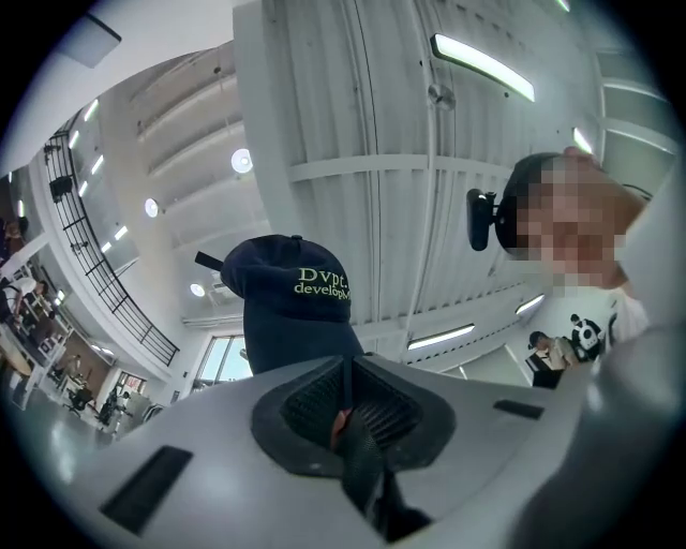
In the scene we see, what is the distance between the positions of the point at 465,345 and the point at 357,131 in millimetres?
5364

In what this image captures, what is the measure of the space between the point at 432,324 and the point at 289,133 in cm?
298.7

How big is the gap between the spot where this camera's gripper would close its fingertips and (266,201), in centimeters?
126.3

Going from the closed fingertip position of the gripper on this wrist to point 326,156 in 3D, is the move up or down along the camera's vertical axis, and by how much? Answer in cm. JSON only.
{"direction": "up", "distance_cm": 102.4}

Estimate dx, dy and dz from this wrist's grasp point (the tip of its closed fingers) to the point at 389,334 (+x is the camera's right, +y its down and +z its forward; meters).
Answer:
(0.603, 0.803, 2.126)

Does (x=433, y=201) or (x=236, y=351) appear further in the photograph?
(x=236, y=351)

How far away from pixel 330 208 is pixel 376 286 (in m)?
1.090

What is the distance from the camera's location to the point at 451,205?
145.8cm

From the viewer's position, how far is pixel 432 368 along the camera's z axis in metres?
3.575

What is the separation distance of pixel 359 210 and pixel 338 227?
10.14 inches

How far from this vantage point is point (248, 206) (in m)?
3.582

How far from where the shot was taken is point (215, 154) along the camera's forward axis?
8.893 feet

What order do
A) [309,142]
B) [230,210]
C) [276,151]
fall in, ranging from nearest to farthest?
[276,151]
[309,142]
[230,210]

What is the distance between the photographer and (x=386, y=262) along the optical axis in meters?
1.796

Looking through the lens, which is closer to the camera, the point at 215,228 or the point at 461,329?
the point at 461,329

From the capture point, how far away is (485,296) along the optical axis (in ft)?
8.139

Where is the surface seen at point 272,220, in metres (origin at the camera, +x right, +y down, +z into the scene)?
(-0.572, -0.421, 1.134)

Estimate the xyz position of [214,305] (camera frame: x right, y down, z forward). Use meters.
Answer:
(-4.809, 1.081, 4.843)

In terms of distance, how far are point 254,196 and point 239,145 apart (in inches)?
51.82

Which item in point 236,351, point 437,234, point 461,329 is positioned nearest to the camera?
point 437,234

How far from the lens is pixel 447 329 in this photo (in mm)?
2636

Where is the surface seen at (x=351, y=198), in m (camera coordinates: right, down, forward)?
(0.030, -0.682, 1.359)

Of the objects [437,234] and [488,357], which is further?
[488,357]

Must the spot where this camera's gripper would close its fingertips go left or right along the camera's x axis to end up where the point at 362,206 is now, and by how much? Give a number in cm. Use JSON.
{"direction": "right", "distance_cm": 13.1}

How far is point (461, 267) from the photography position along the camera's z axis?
77.80 inches

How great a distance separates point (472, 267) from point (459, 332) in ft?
3.627

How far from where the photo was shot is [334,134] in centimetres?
103.9
